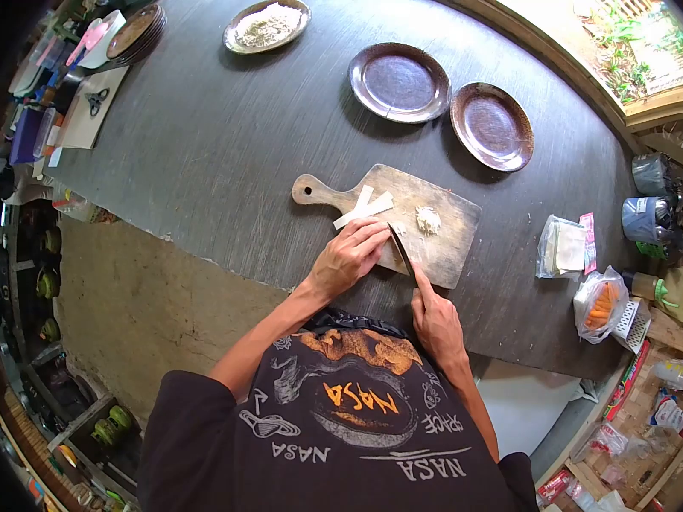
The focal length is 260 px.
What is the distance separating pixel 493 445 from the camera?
307mm

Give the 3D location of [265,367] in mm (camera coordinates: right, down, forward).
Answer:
(-91, 130, 281)

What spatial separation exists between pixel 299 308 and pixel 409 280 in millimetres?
192

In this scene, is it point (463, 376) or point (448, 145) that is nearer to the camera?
point (463, 376)

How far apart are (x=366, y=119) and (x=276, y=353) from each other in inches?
15.57

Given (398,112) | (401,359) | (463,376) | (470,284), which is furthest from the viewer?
(470,284)

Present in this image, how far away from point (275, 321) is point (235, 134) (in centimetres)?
33.6

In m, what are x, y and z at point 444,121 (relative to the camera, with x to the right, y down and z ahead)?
(0.189, -0.256, 0.419)

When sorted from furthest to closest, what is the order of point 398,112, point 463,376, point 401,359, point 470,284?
point 470,284 > point 398,112 > point 463,376 > point 401,359

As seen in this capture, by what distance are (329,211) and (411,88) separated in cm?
28.0

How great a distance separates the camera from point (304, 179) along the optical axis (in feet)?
1.358

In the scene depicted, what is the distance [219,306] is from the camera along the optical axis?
4.500 ft

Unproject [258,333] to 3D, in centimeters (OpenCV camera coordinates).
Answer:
(-12.6, 11.6, 37.2)

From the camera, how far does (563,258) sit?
0.411 m

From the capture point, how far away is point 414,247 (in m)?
0.425

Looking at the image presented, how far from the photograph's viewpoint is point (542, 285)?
45.4cm

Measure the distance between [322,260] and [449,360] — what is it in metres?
0.250

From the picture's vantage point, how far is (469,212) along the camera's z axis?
0.419 metres

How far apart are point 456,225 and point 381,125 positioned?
0.219 metres

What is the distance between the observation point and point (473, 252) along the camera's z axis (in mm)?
442

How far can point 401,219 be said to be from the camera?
1.388 feet

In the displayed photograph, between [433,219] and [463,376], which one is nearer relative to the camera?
[463,376]
